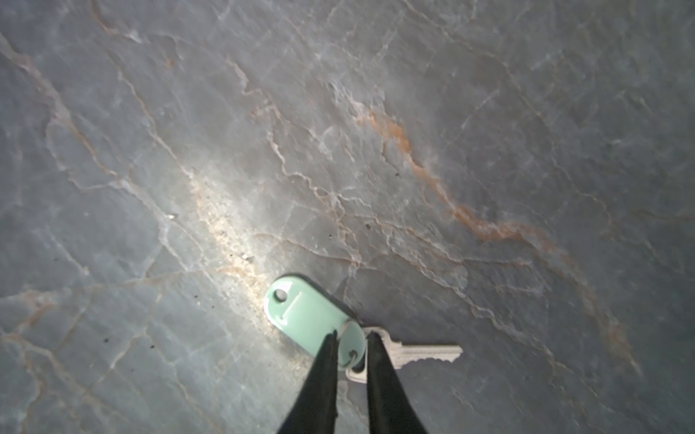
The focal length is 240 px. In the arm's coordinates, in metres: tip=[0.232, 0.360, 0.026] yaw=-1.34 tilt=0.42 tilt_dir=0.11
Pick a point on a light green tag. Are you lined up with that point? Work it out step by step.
Light green tag: pixel (309, 311)
Where the gripper would land: (347, 331)
Gap right in the image ≈ -0.016 m
Gap up in the image ≈ 0.008 m
Image right, in the arm's axes = (cos(yaw), sin(yaw)) = (cos(-1.34), sin(-1.34)) = (0.229, -0.973)
Image up, in the arm's axes = (-sin(yaw), cos(yaw)) = (0.973, 0.229)
Move = gap right × image right + gap up × image up = -0.016 × (0.229, -0.973) + 0.008 × (0.973, 0.229) = (0.004, 0.017) m
Target = tip + move = (0.232, 0.360) + (0.004, 0.017) = (0.236, 0.377) m
Length of the move = √(0.004² + 0.017²) = 0.017 m
Lined up (within 0.02 m)? 0.017 < 0.02, so yes
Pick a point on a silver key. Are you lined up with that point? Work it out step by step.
Silver key: pixel (420, 353)
Where the gripper would land: (347, 331)
Gap right in the image ≈ 0.034 m
Gap up in the image ≈ -0.012 m
Image right, in the arm's axes = (cos(yaw), sin(yaw)) = (cos(-1.34), sin(-1.34)) = (0.229, -0.973)
Image up, in the arm's axes = (-sin(yaw), cos(yaw)) = (0.973, 0.229)
Move = gap right × image right + gap up × image up = 0.034 × (0.229, -0.973) + (-0.012) × (0.973, 0.229) = (-0.004, -0.036) m
Target = tip + move = (0.232, 0.360) + (-0.004, -0.036) = (0.228, 0.324) m
Length of the move = √((-0.004)² + (-0.036)²) = 0.036 m
Lined up (within 0.02 m)? 0.036 ≥ 0.02, so no
